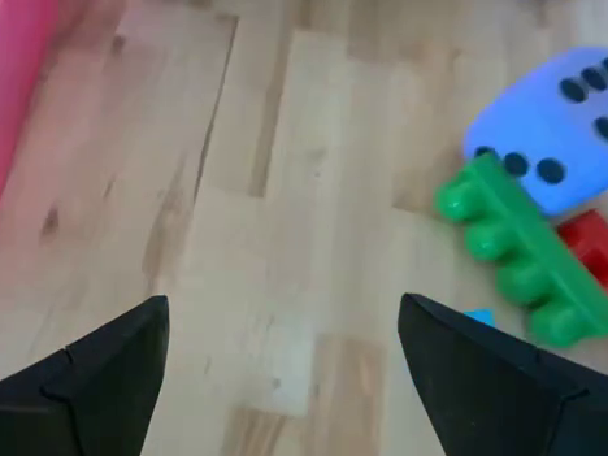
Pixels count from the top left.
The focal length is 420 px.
The lime green brick @ [547, 283] is approximately 4.4 cm in width.
Measured end to end, the lime green brick @ [547, 283] is approximately 12.1 cm.
Measured from the camera, the lime green brick @ [547, 283] is 25.2 cm away.
